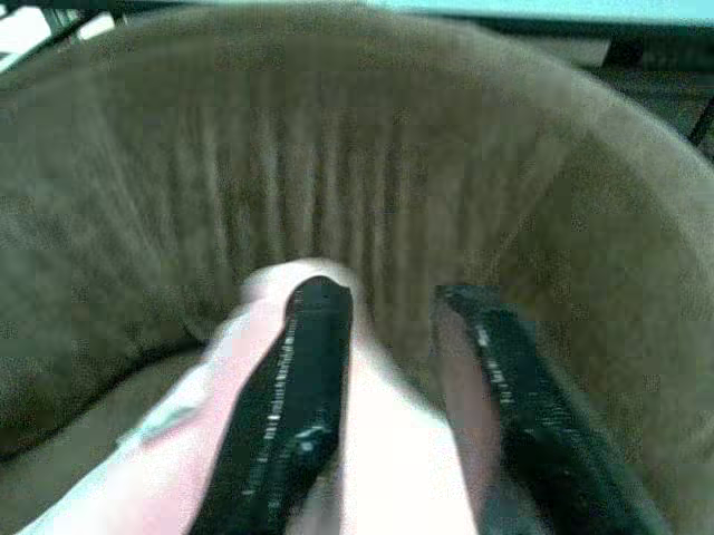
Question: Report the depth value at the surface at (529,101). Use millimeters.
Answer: 392 millimeters

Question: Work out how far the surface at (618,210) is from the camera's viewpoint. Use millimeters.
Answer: 350 millimeters

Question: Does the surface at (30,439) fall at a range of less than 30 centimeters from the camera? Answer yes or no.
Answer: no

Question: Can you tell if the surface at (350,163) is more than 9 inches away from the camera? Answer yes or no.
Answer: yes

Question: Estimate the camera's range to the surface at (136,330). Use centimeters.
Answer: 53.6 centimeters

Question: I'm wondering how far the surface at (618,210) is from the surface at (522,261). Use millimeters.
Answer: 84 millimeters

